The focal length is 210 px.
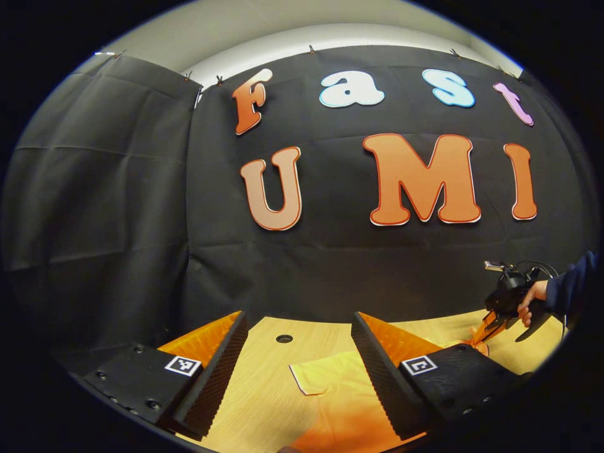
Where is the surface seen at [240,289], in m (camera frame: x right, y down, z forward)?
(-0.256, 0.297, 0.768)

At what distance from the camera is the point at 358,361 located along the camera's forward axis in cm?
39.8

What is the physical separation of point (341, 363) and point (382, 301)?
290mm

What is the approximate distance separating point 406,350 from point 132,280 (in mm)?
828

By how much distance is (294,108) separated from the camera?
0.686 m

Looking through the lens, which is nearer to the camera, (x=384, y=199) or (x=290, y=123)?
(x=384, y=199)

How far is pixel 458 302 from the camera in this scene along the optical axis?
503 millimetres

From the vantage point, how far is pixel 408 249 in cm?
56.0

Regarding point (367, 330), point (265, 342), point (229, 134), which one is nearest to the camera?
point (367, 330)

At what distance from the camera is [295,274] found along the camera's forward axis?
690 mm

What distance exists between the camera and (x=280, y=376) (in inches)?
14.20

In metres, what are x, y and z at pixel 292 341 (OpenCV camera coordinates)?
(-0.029, 0.411, 0.540)

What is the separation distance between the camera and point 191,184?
0.827 meters

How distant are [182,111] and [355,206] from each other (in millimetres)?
1159

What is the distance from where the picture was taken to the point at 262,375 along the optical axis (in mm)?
363

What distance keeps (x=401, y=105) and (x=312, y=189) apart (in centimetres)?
49.2

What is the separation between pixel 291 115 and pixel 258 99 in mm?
268

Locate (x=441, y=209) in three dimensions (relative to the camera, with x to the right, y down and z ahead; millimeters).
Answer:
(424, -60, 506)

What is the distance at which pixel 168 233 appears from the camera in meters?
0.708

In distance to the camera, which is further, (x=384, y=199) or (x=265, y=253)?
(x=265, y=253)

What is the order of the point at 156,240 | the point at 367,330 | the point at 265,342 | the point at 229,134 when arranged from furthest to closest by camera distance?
the point at 229,134 > the point at 156,240 > the point at 265,342 > the point at 367,330

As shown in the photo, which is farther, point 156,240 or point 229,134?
point 229,134

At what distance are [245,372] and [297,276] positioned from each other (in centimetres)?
41.0
